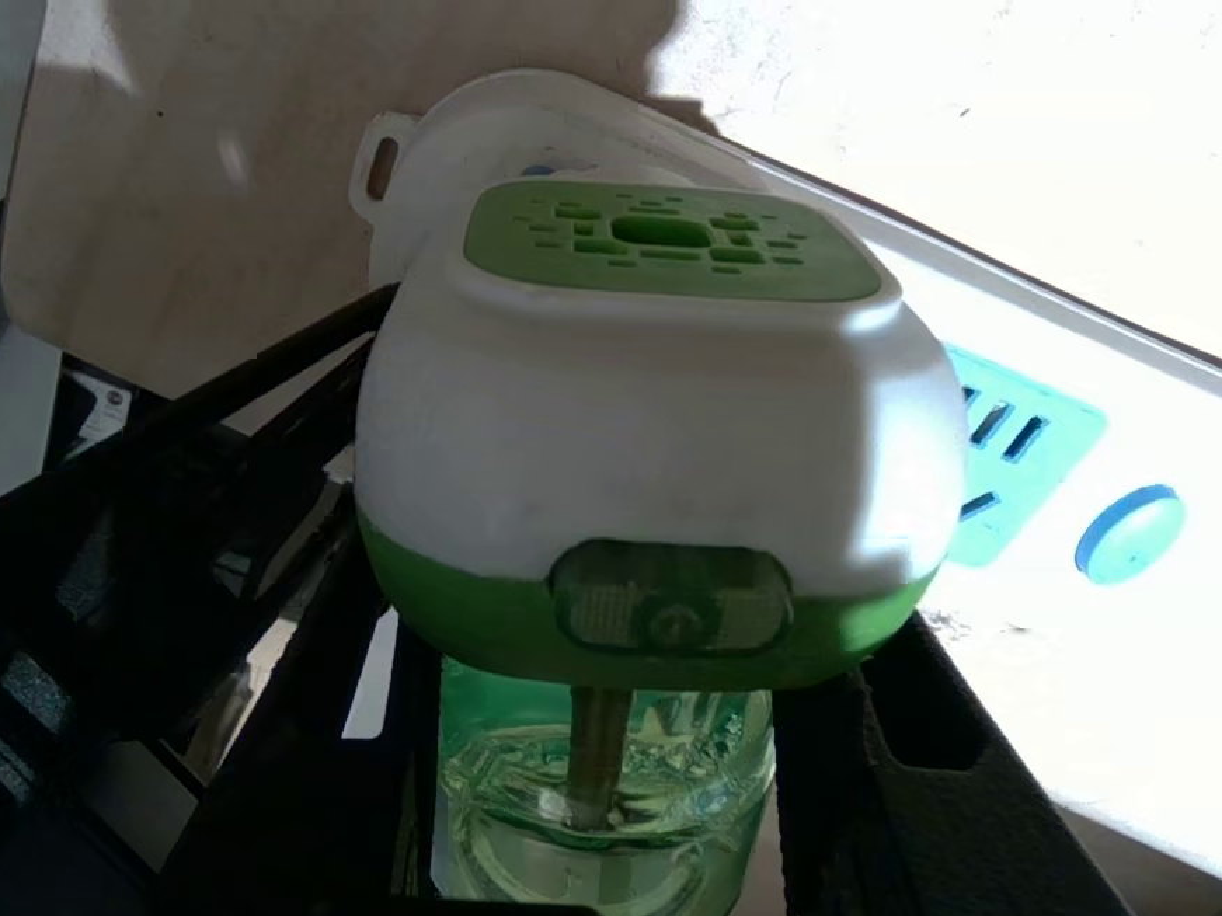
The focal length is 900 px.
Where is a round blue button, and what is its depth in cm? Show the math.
Location: (1134, 530)
Edge pixels: (1088, 577), (1174, 491)
Apparent span = √((1174 - 1088)² + (577 - 491)²) = 122 px
Actual span ≈ 2.0 cm
Distance = focal length · actual span / apparent span = 900 · 2.0 / 122 = 14.8 cm
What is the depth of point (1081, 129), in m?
0.145
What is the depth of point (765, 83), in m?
0.147
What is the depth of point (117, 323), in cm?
18.4
